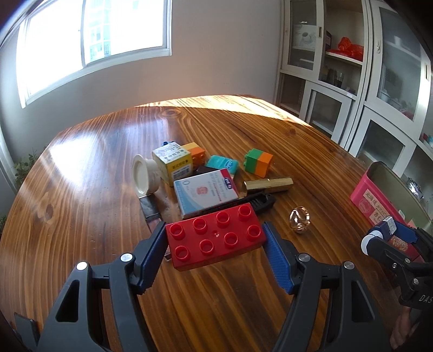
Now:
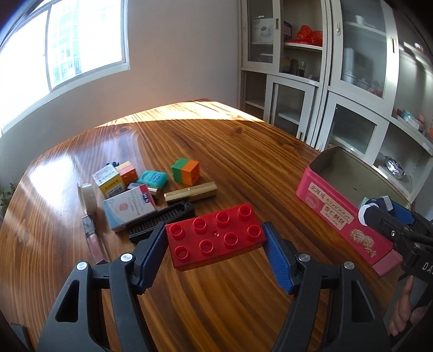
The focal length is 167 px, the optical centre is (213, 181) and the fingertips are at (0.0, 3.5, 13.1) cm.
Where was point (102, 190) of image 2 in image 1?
[169, 169]
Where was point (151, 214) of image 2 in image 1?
[232, 201]
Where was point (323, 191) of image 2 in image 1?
[376, 198]
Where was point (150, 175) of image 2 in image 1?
[221, 161]
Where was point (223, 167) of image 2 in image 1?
[288, 164]
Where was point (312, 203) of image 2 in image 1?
[364, 208]
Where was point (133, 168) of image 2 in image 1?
[203, 151]
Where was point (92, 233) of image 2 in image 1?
[156, 217]
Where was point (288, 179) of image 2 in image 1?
[341, 184]
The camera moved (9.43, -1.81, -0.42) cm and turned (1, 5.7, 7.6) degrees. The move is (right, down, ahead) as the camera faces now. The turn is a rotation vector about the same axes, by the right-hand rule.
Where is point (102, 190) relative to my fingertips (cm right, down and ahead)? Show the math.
Same point in image 1: (169, 169)
Lens distortion: too large to triangulate
Depth by eye ≈ 23.1 cm
Right of the camera ≈ -18.3 cm
Down from the camera ≈ 1.5 cm
Offset = (right, down, depth) - fingertips = (-18.3, 1.5, 23.1) - (0.0, 3.5, 13.1) = (-18.3, -2.0, 10.0) cm
Between the fingers? no
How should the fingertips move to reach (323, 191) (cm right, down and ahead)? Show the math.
Same point in image 1: (376, 198)
Lens distortion: too large to triangulate
Depth by eye ≈ 21.0 cm
Right of the camera ≈ 16.4 cm
Down from the camera ≈ 1.6 cm
Offset = (right, down, depth) - fingertips = (16.4, 1.6, 21.0) - (0.0, 3.5, 13.1) = (16.4, -1.9, 7.9) cm
Between the fingers? no
